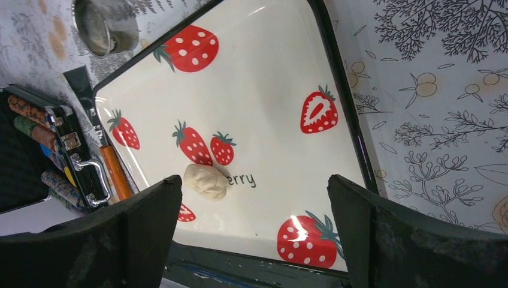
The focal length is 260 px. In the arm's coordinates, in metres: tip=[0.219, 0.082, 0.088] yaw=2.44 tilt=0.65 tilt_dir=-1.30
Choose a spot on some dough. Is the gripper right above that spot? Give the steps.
Dough: pixel (205, 180)
Spot straight below the gripper: (311, 125)
Gap right in the picture ≈ -0.103 m
Gap up in the picture ≈ -0.081 m
Picture right, in the arm's axes = (cos(yaw), sin(yaw)) = (cos(2.44), sin(2.44)) = (-0.764, 0.645)
Picture up, in the arm's axes = (-sin(yaw), cos(yaw)) = (-0.645, -0.764)
Move = gap right · picture right + gap up · picture up = -0.103 · (-0.764, 0.645) + (-0.081) · (-0.645, -0.764) = (0.131, -0.005) m
Target = tip + move = (0.219, 0.082) + (0.131, -0.005) = (0.350, 0.077) m
Length of the move = √(0.131² + (-0.005)²) = 0.131 m
Lined up (within 0.02 m)? 0.131 ≥ 0.02, so no
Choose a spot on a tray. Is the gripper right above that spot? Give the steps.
Tray: pixel (212, 101)
Spot straight below the gripper: (311, 125)
Gap right in the picture ≈ -0.104 m
Gap up in the picture ≈ 0.000 m
Picture right, in the arm's axes = (cos(yaw), sin(yaw)) = (cos(2.44), sin(2.44)) = (-0.764, 0.645)
Picture up, in the arm's axes = (-sin(yaw), cos(yaw)) = (-0.645, -0.764)
Move = gap right · picture right + gap up · picture up = -0.104 · (-0.764, 0.645) + 0.000 · (-0.645, -0.764) = (0.079, -0.067) m
Target = tip + move = (0.219, 0.082) + (0.079, -0.067) = (0.298, 0.015) m
Length of the move = √(0.079² + (-0.067)²) = 0.104 m
Lined up (within 0.02 m)? 0.104 ≥ 0.02, so no
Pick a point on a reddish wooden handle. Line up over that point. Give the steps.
Reddish wooden handle: pixel (120, 183)
Spot straight below the gripper: (311, 125)
Gap right in the picture ≈ -0.322 m
Gap up in the picture ≈ -0.184 m
Picture right, in the arm's axes = (cos(yaw), sin(yaw)) = (cos(2.44), sin(2.44)) = (-0.764, 0.645)
Picture up, in the arm's axes = (-sin(yaw), cos(yaw)) = (-0.645, -0.764)
Move = gap right · picture right + gap up · picture up = -0.322 · (-0.764, 0.645) + (-0.184) · (-0.645, -0.764) = (0.365, -0.067) m
Target = tip + move = (0.219, 0.082) + (0.365, -0.067) = (0.584, 0.015) m
Length of the move = √(0.365² + (-0.067)²) = 0.371 m
Lined up before the move (within 0.02 m)? 0.371 ≥ 0.02, so no
